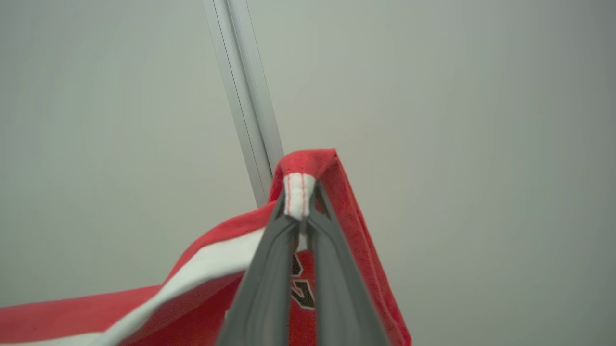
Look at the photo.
Looking at this photo, what's the depth of the spot at pixel x=96, y=222?
48.2 centimeters
Say the depth of the spot at pixel x=151, y=205.
45.2 centimeters
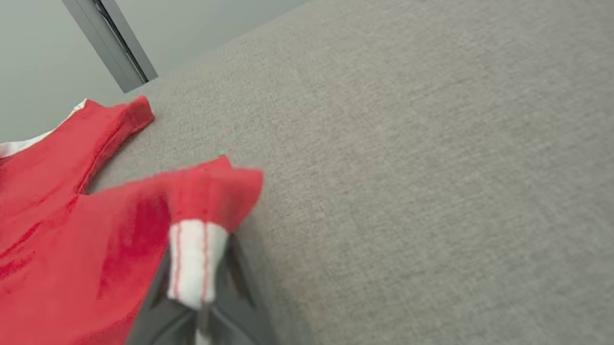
Looking at this photo, what's the depth of the spot at pixel x=293, y=119?
24.9 centimeters
Say the depth of the spot at pixel x=586, y=34.
23.3 centimeters
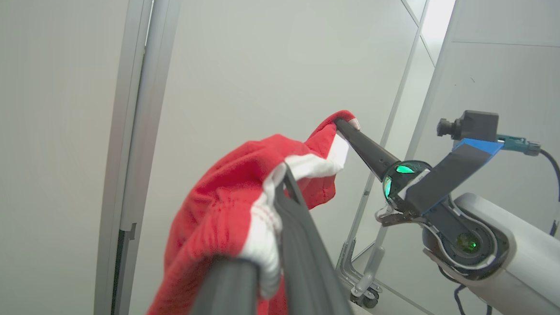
Looking at this photo, what's the depth of the metal post @ x=130, y=131?
34.4 centimeters
Say the depth of the spot at pixel x=241, y=50.
42.7 centimeters
